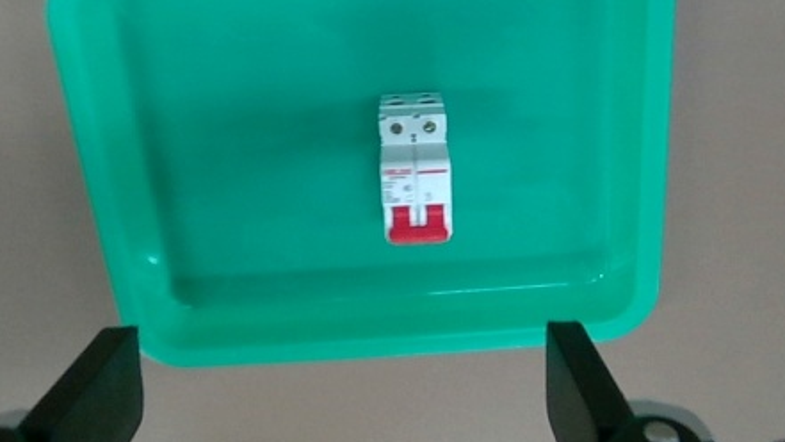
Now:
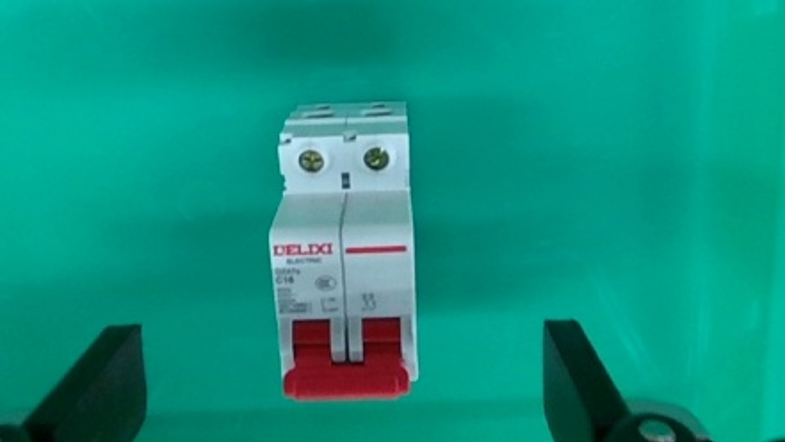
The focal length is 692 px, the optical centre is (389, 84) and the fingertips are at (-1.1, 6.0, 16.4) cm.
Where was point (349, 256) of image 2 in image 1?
[419, 174]
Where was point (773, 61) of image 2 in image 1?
[638, 70]
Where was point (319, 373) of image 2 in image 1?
[405, 231]
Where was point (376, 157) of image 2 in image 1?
[429, 126]
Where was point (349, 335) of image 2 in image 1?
[419, 213]
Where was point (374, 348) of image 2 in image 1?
[431, 218]
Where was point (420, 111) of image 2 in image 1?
[449, 97]
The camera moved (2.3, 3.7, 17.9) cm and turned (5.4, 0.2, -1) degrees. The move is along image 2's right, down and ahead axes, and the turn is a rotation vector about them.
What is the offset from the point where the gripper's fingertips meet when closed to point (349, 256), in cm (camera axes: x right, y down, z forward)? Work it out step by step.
Same point in image 1: (419, 174)
Lens distortion: small
With the camera's turn undone = (419, 174) rotated by (-5.4, -0.2, 1) degrees = (415, 242)
Shift in x = 415 − 349 = 66 px
Pixels from centre = 415 − 389 = 26 px
Depth = (focal length × move right − pixels from centre × move ahead) / shift = (692 × 2.3 − 26 × 17.9) / 66 = (1591.6 − 465.4) / 66 = 1126.2 / 66 = 17.1 cm
Right of the camera = (x − centre x) × depth / focal length = (349 − 389) × 17.1 / 692 = -1.0 cm
Down from the camera = (y − centre y) × depth / focal length = (256 − 84) × 17.1 / 692 = 4.3 cm
From the fingertips = (right, down, depth) − fingertips = (-1.0, 4.3, 17.1) − (-1.1, 6.0, 16.4) = (0.1, -1.7, 0.7) cm
Is that point where the fingertips would close? maybe
